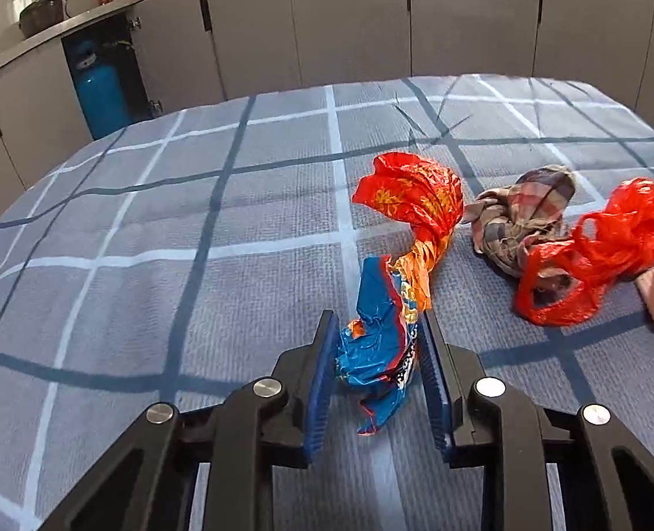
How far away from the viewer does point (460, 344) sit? about 168 mm
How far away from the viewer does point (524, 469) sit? about 50 mm
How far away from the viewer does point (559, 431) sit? about 62 mm
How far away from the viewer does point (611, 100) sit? about 358 mm
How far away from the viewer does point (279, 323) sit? about 197 mm
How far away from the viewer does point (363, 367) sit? about 121 mm
